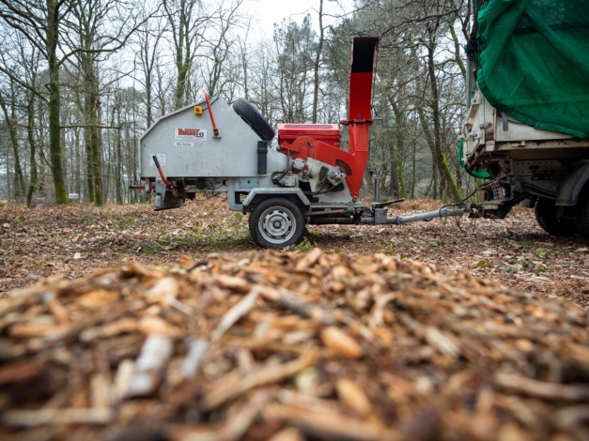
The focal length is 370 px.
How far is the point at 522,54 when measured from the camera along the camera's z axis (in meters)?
5.85

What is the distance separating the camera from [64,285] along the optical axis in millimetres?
1784

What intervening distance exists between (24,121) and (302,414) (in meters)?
29.6

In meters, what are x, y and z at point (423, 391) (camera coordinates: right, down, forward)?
(0.42, 0.56, 1.22)

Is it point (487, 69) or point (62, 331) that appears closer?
point (62, 331)

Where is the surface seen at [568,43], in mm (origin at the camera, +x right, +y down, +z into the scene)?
(4168, -2692, 5742)

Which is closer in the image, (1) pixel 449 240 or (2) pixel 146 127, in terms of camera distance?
(1) pixel 449 240

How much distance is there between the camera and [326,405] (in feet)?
3.74

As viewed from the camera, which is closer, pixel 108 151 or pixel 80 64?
pixel 80 64

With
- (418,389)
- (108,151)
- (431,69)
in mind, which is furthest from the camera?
(108,151)

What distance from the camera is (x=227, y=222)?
32.9 ft

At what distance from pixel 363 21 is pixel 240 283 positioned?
1590 cm

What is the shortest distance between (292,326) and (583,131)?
6362 mm

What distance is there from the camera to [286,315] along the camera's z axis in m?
1.64

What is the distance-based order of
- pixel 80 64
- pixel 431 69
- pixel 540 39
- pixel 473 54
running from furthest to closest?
1. pixel 80 64
2. pixel 431 69
3. pixel 473 54
4. pixel 540 39

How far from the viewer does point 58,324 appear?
144 centimetres

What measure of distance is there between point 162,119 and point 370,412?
6386mm

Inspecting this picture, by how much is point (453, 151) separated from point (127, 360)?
23.4 meters

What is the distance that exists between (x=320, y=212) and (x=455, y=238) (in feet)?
9.30

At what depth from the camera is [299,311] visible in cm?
164

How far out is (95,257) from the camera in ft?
19.3

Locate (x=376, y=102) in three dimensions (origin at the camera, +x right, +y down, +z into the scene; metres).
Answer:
(4.13, -5.97, 18.94)

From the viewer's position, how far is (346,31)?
13.1 m
